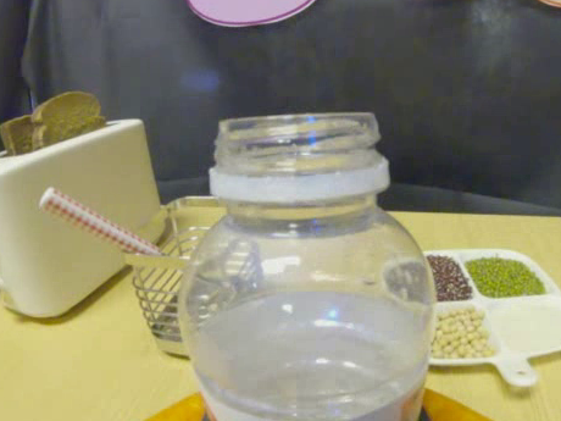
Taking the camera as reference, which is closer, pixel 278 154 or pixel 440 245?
pixel 278 154

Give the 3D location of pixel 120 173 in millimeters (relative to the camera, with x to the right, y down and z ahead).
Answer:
(-175, -48, 411)

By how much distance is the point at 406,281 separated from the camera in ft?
0.29

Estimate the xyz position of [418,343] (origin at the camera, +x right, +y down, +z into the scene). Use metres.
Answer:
(0.032, 0.036, 0.085)

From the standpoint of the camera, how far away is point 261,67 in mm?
612

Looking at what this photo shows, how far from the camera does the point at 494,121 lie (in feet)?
1.70

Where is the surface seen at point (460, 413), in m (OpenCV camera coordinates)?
(0.059, 0.077, 0.107)

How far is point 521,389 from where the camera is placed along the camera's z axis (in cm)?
19.7

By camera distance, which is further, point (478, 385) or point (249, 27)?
point (249, 27)

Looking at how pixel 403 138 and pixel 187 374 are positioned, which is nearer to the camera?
pixel 187 374

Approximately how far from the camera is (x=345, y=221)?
0.291ft

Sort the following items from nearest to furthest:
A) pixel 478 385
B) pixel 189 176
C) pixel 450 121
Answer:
1. pixel 478 385
2. pixel 450 121
3. pixel 189 176

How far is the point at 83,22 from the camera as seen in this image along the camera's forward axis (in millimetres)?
683

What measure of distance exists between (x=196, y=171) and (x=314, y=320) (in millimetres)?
685

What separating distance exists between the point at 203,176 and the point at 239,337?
2.212 ft

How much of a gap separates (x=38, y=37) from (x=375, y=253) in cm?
97.9

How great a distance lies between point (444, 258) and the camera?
0.34m

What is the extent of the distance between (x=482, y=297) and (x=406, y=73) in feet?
1.33

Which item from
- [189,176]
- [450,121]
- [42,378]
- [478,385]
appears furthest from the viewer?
[189,176]

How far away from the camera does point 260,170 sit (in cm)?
8.4

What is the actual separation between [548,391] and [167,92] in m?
0.74

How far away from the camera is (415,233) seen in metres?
0.44

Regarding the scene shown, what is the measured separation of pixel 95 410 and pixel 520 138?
63.3 centimetres
